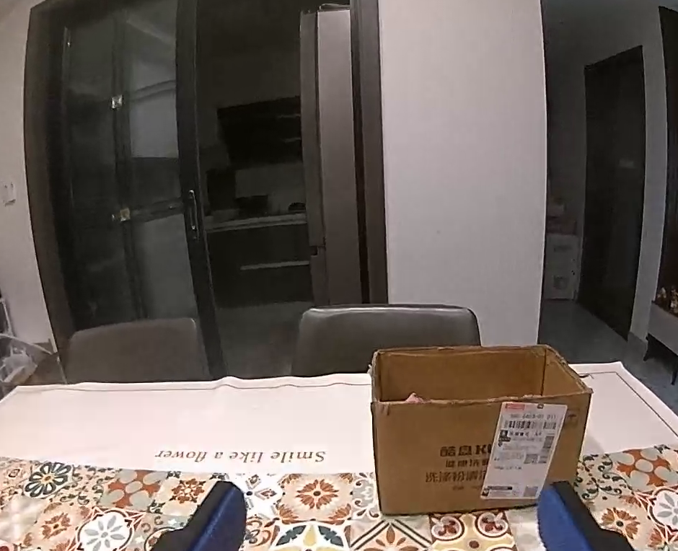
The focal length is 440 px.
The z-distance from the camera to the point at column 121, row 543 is 0.42 meters.
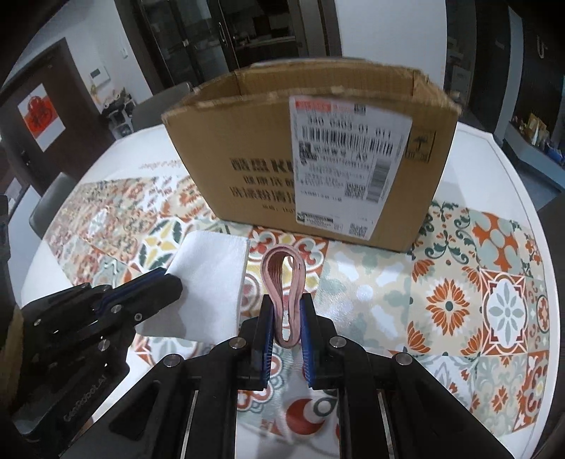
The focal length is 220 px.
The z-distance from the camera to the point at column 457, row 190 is 0.23 meters.
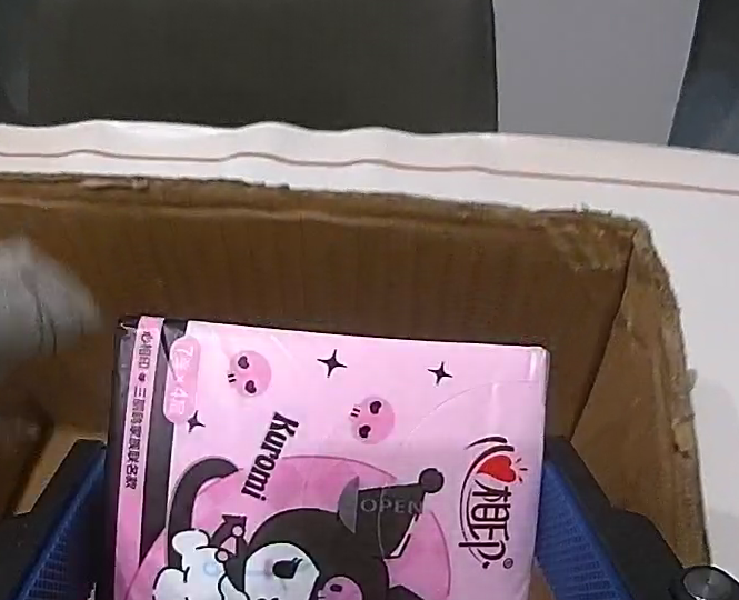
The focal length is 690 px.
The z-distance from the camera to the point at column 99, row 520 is 0.10 meters.
